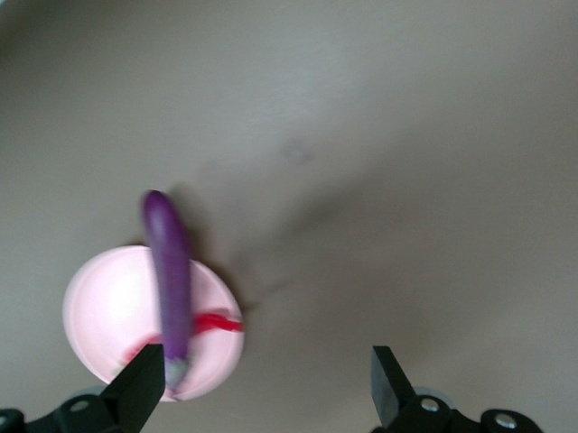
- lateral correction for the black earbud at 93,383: not in this picture
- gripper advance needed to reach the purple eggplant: 7.0 inches
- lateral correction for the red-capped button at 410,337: red-capped button not found
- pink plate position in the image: 99,306
